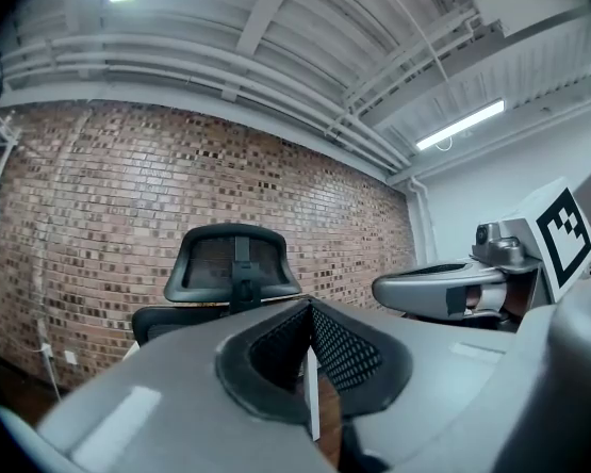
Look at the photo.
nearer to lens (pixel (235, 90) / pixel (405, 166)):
pixel (235, 90)
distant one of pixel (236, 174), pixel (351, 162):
pixel (351, 162)
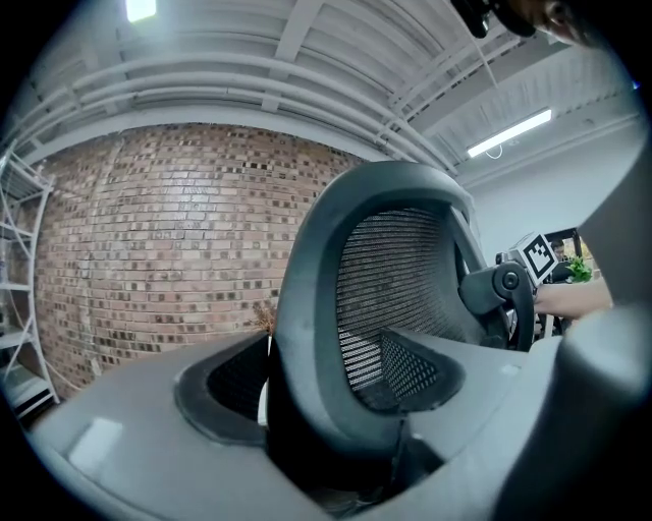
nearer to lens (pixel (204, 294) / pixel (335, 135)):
pixel (204, 294)
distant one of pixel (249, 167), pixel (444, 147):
pixel (444, 147)
